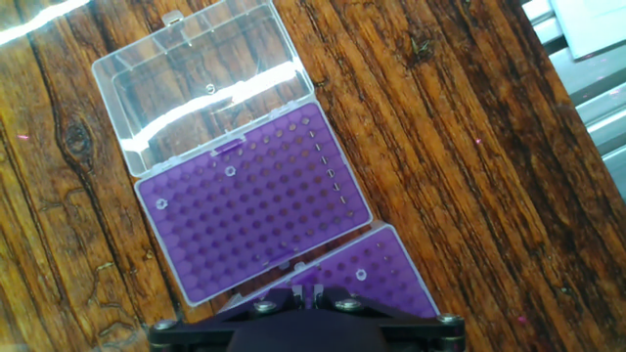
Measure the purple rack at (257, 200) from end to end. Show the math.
Actual size ≈ 12.0 cm
Edges: (161, 246), (346, 160)
Size in the image = sqrt((346 - 161)^2 + (246 - 160)^2) = 204 px
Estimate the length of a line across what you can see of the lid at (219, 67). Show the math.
Actual size ≈ 13.2 cm
Edges: (109, 116), (288, 38)
Size in the image = sqrt((288 - 109)^2 + (116 - 38)^2) = 195 px
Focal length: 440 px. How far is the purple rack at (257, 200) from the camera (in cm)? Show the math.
Depth = focal length * actual size / size in the image = 440 * 12.0 / 204 = 25.9 cm
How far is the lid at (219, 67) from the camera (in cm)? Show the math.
Depth = focal length * actual size / size in the image = 440 * 13.2 / 195 = 29.8 cm
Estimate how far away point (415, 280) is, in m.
0.261
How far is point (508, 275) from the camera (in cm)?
30.5
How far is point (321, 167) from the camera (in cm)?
26.5
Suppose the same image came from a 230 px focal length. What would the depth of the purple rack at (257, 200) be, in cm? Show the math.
Depth = focal length * actual size / size in the image = 230 * 12.0 / 204 = 13.5 cm
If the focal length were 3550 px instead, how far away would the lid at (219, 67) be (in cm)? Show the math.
Depth = focal length * actual size / size in the image = 3550 * 13.2 / 195 = 240.3 cm
